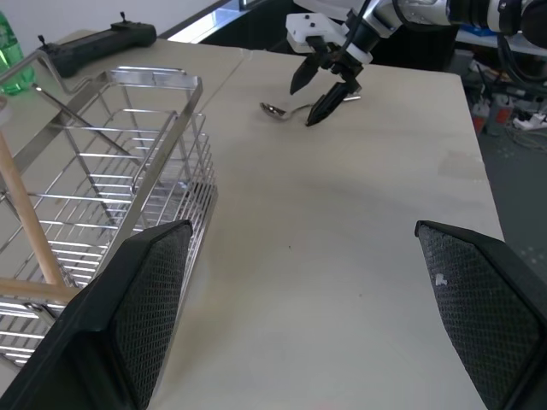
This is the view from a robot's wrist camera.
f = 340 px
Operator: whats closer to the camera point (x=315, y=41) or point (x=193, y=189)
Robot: Point (x=193, y=189)
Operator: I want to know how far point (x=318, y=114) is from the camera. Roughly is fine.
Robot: 17 in
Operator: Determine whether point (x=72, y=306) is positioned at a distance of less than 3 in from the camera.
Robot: Yes
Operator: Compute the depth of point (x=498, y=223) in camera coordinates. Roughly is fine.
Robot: 14 in
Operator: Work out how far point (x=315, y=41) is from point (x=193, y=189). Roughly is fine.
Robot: 9 in
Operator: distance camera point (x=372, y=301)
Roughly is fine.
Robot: 11 in
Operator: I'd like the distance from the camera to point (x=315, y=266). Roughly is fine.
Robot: 12 in
